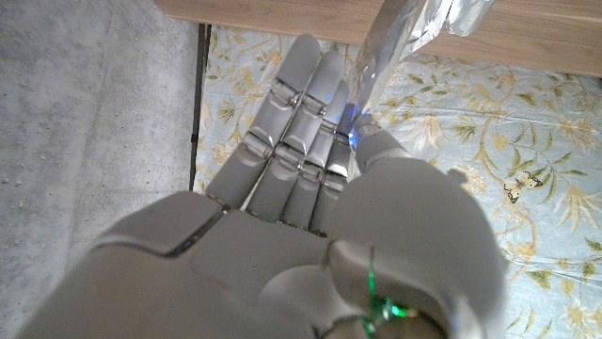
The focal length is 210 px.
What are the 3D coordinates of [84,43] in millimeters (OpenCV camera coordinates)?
(-469, -260, 444)

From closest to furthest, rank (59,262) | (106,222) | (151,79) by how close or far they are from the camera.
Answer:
(59,262), (106,222), (151,79)

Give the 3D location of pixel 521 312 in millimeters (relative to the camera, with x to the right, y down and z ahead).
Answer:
(522, 302, 504)

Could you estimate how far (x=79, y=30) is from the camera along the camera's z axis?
43.3 centimetres

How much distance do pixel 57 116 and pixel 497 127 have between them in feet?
3.28

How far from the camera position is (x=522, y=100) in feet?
1.83

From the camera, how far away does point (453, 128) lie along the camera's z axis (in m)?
0.56

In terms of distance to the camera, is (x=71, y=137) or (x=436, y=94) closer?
(x=71, y=137)

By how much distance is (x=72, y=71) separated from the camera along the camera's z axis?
0.43 m

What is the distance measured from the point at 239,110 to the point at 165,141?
0.944ft

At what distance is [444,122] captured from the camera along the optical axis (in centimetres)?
56.1

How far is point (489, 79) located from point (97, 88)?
39.34 inches

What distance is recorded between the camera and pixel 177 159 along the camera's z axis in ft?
2.58

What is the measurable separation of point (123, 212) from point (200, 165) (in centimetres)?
23.6

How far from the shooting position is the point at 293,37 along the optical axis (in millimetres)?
643

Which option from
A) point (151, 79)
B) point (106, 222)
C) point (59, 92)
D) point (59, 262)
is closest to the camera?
point (59, 92)

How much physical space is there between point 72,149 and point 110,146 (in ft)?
0.27

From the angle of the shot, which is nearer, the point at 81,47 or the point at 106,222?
the point at 81,47

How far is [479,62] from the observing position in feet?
1.98

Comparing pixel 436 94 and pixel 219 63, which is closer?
pixel 436 94

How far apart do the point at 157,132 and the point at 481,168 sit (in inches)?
37.05

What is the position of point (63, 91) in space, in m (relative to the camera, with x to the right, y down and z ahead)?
(-0.486, -0.157, 0.420)

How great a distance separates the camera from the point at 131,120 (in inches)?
22.74
